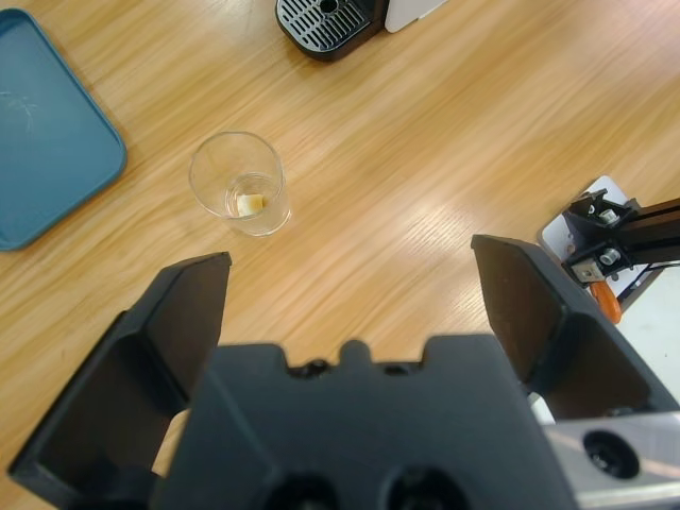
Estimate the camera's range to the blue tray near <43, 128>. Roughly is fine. 32 cm.
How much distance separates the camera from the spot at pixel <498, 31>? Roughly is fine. 36 cm.
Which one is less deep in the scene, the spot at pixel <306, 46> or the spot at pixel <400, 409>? The spot at pixel <400, 409>.
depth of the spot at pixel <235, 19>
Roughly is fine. 34 cm.
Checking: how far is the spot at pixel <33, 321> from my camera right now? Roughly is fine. 31 cm.
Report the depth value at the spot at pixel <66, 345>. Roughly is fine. 31 cm.
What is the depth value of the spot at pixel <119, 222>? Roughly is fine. 32 cm.
